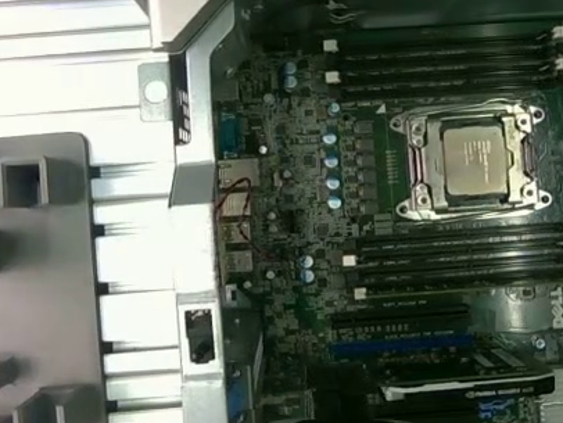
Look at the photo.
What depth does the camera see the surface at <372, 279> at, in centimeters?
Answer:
35.3 centimeters
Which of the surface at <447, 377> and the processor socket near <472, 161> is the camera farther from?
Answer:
the processor socket near <472, 161>
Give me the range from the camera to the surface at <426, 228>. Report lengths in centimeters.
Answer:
35.3 centimeters
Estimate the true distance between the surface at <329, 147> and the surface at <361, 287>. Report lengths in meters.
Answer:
0.091 meters
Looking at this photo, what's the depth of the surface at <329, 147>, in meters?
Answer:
0.354 meters
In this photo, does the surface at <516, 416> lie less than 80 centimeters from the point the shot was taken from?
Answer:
yes
